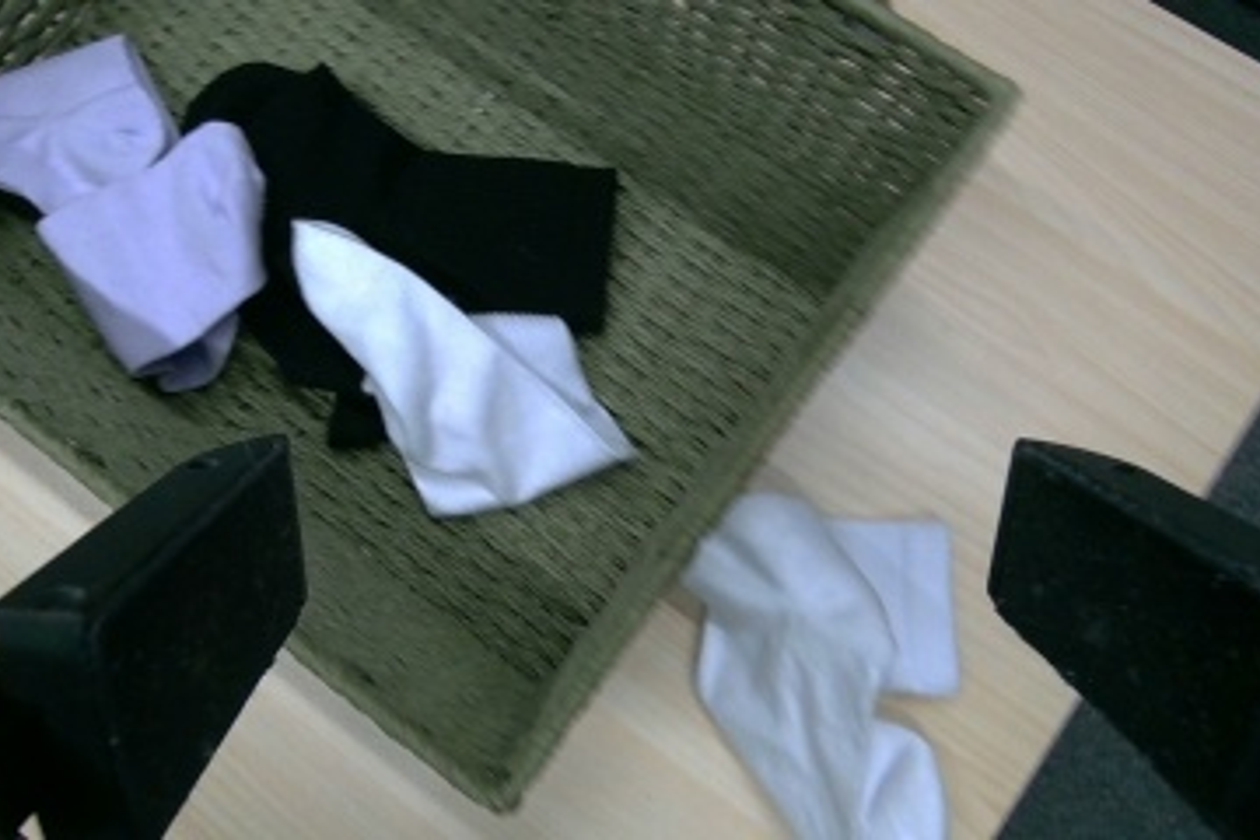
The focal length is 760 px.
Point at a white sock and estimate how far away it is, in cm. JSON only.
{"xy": [799, 649], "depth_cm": 31.7}
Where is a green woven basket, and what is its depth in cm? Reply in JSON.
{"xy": [789, 124], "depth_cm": 31.2}
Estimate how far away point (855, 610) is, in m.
0.318
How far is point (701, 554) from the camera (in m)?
0.325
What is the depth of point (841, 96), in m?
0.275
